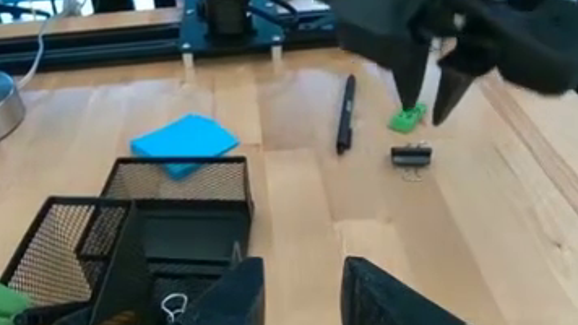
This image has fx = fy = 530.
Prompt: Can you tell how far pixel (487, 303) is from the camera? Tell me briefly.
Response: The range from the camera to pixel (487, 303) is 35.2 centimetres.

Prompt: Pixel (56, 127) and pixel (474, 173): distance? Tell me briefly.
Response: Going straight from pixel (56, 127) to pixel (474, 173) covers 41.2 centimetres.

Prompt: How far is pixel (56, 127) from where the picture was taken? Tell me briefly.
Response: From where the picture was taken, pixel (56, 127) is about 53.7 centimetres away.

Prompt: What depth does the camera see pixel (333, 311) at? Tell me briefly.
Response: The camera is separated from pixel (333, 311) by 34.8 centimetres.

Prompt: what is distance of pixel (260, 283) to the camera
Tell me briefly.
Response: The camera is separated from pixel (260, 283) by 9.0 centimetres.

Prompt: What distance separates pixel (487, 303) from pixel (260, 283)? Tell me briefly.
Response: Taking depth into account, pixel (487, 303) and pixel (260, 283) are 30.4 centimetres apart.

Prompt: I'm trying to tell which is farther from the camera, pixel (474, 173) or pixel (26, 36). Tell me briefly.
Response: Checking pixel (474, 173) against pixel (26, 36), the farther from the camera turns out to be pixel (26, 36).

